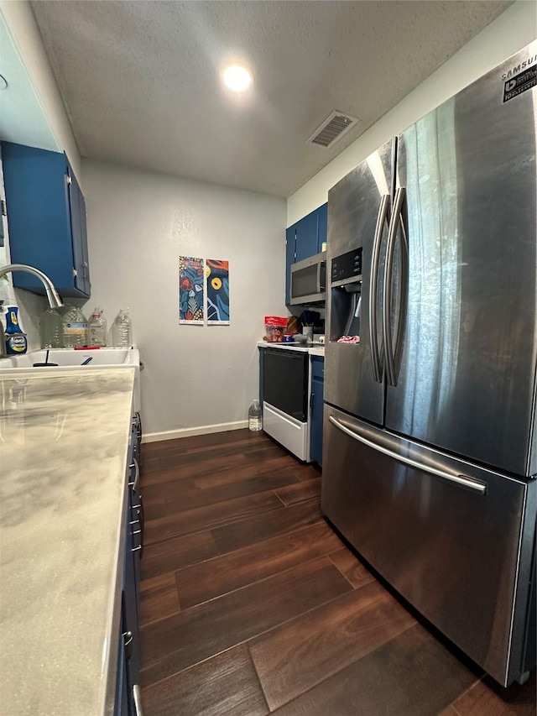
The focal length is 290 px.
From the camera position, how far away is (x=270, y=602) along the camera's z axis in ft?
3.74

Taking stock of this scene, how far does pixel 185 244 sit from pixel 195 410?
1616mm

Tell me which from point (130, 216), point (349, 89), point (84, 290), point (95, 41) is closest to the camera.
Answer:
point (95, 41)

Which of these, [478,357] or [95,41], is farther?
[95,41]

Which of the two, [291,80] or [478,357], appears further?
[291,80]

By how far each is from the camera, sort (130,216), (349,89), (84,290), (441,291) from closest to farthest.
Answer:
(441,291) → (349,89) → (84,290) → (130,216)

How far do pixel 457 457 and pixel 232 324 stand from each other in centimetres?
238

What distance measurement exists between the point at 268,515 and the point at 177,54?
254cm

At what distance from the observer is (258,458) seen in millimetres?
2393

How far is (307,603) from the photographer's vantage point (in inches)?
44.7

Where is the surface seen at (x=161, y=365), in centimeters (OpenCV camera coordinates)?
(-102, 7, 274)

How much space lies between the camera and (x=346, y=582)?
1.23 meters

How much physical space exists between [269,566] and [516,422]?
3.78 ft

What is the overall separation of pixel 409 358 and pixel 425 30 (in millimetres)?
1639

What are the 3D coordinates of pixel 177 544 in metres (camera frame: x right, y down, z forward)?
(-0.46, 0.93, 1.44)

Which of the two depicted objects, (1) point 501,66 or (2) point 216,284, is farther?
(2) point 216,284

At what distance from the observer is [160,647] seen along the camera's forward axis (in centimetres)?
98

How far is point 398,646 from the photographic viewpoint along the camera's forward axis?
985 millimetres

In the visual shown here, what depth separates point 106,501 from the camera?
0.33 meters

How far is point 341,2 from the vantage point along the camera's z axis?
1.26 meters

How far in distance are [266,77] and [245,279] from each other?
158 cm

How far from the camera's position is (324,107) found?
1846mm

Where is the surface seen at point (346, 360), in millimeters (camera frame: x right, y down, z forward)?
(372, 12, 1361)
